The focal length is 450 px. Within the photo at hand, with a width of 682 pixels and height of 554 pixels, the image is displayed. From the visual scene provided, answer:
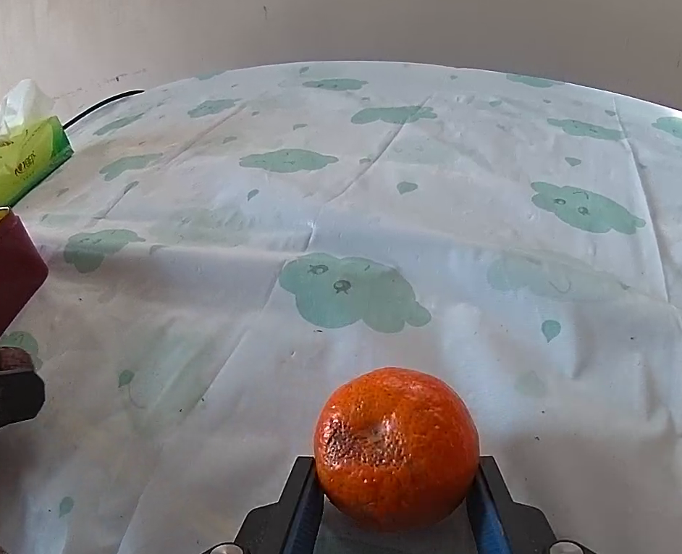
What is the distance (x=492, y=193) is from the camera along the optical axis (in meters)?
0.234

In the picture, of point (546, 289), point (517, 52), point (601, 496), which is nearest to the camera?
point (601, 496)

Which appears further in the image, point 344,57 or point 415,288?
point 344,57

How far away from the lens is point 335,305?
0.584 feet

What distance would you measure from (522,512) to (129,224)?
0.879 ft

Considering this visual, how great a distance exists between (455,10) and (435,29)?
0.053m

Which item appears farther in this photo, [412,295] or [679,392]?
[412,295]

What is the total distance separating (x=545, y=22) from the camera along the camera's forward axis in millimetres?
631

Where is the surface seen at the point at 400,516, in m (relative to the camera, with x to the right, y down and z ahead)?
(0.013, 0.055, 0.091)

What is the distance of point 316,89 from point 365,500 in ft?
1.325

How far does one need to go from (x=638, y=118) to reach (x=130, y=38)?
3.800 ft

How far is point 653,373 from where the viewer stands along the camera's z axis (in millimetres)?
131

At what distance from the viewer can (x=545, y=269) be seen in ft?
0.556

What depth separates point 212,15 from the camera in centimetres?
86.5

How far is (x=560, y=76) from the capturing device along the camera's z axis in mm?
676

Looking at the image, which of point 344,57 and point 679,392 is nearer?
point 679,392

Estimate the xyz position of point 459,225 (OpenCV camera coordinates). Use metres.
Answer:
(0.057, -0.026, 0.212)

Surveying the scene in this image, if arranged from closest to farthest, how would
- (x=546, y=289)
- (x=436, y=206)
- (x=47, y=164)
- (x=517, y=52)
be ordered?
(x=546, y=289) → (x=436, y=206) → (x=47, y=164) → (x=517, y=52)

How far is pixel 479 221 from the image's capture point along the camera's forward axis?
0.703ft

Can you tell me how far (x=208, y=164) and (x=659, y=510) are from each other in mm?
328

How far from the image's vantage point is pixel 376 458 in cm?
9.4

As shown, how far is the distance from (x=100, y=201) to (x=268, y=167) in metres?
0.135

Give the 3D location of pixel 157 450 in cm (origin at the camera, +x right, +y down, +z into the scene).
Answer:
(-6.6, 5.7, 13.8)
